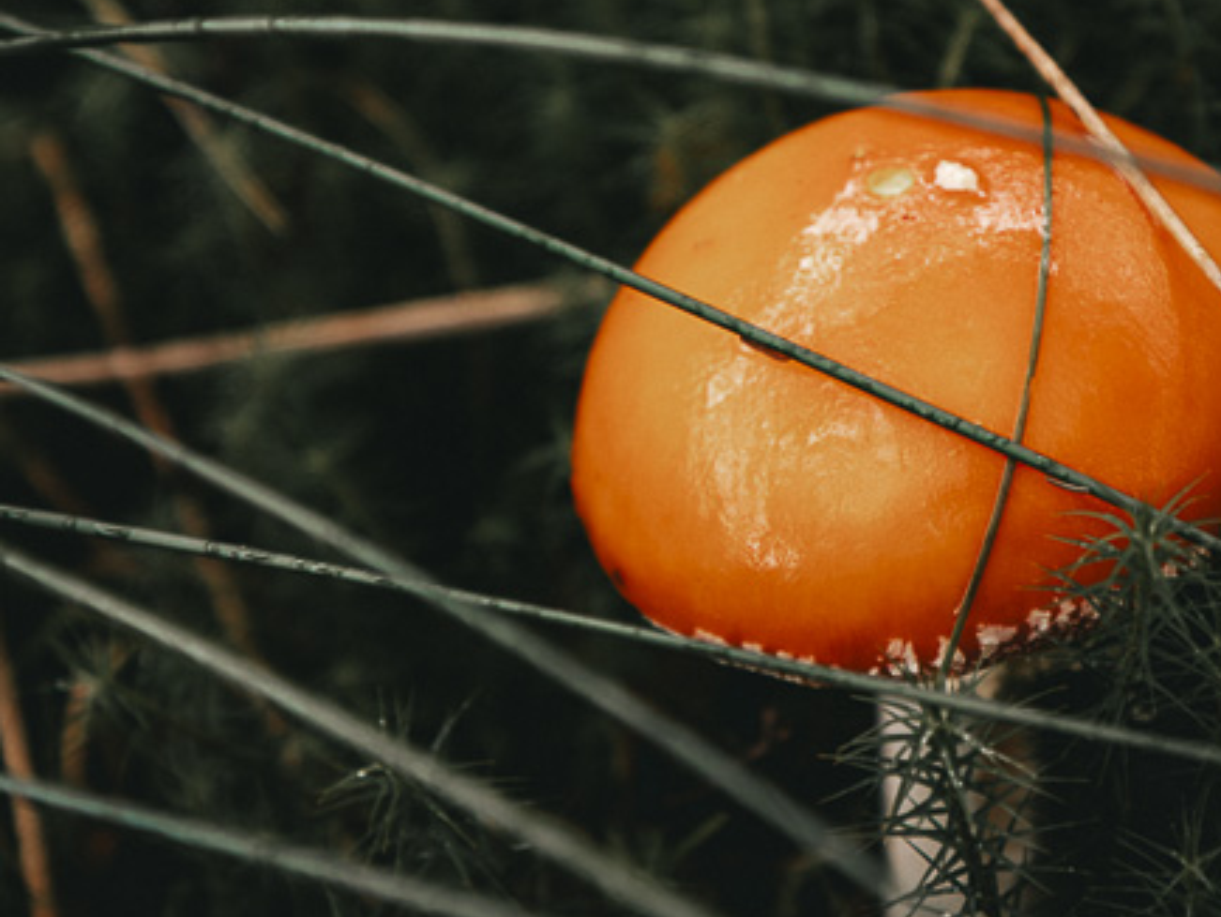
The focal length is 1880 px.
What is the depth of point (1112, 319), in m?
0.117
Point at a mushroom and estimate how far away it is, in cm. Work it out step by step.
Location: (955, 336)
Edge pixels: (710, 639), (1174, 150)
Size in pixels = sqrt((1174 - 710)^2 + (639 - 150)^2) = 674 px
Real size ≈ 4.3 cm
Depth = focal length * real size / size in pixels = 1880 * 4.3 / 674 = 12.0 cm
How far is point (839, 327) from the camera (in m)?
0.119
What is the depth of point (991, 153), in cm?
12.7
